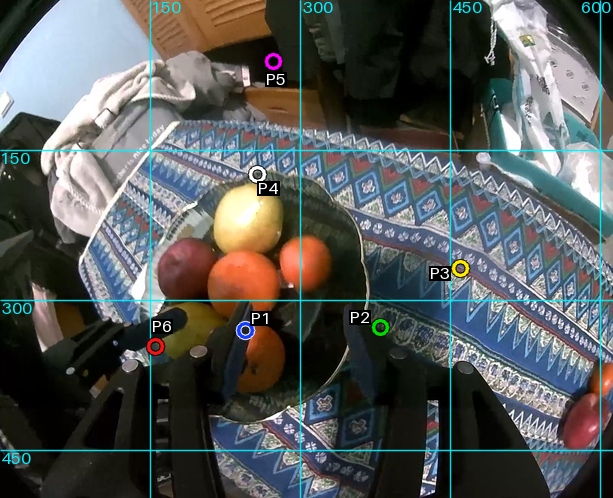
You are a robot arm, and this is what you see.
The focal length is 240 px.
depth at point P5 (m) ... 0.65
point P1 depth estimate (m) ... 0.10
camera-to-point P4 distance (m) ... 0.24
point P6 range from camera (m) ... 0.20
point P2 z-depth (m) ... 0.18
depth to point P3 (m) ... 0.17
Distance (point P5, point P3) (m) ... 0.88
